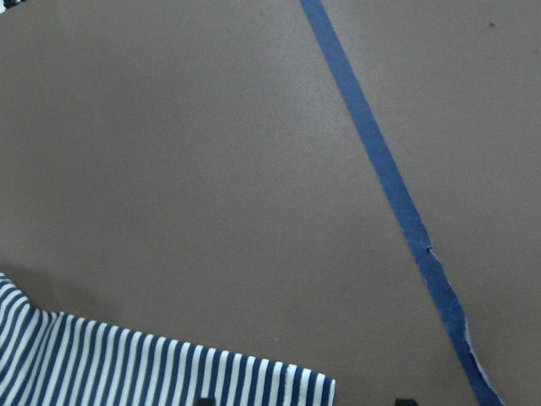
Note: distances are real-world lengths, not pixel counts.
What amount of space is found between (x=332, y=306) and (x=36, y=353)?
146 millimetres

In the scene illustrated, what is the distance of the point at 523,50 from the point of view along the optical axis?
0.19 m

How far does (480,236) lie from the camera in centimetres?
17.5

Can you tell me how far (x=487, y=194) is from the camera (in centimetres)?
17.8

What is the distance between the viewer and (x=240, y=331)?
18.2 centimetres

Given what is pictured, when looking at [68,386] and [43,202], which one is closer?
[68,386]

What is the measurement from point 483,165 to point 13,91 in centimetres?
26.3

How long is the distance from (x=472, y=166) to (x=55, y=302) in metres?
0.22

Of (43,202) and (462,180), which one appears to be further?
(43,202)

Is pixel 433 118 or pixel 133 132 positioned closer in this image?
pixel 433 118

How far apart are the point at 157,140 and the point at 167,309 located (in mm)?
88

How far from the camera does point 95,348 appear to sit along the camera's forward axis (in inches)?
7.48

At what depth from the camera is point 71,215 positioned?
8.23 inches

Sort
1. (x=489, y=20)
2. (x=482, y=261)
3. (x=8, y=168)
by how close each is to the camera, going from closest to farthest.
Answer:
(x=482, y=261) < (x=489, y=20) < (x=8, y=168)

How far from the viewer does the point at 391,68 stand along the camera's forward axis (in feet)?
0.65

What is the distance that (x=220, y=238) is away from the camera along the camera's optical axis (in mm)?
193

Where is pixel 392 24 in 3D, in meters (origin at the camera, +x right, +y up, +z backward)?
(0.063, 0.093, -0.204)

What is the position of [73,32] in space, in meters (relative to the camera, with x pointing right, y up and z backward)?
(-0.119, 0.102, -0.236)

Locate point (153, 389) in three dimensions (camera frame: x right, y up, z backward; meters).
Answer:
(-0.055, -0.087, -0.182)

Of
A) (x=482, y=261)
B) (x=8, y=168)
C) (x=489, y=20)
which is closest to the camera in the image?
(x=482, y=261)

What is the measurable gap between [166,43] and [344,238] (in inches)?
5.83

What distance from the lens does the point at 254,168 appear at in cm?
19.9

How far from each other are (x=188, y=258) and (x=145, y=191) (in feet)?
0.14
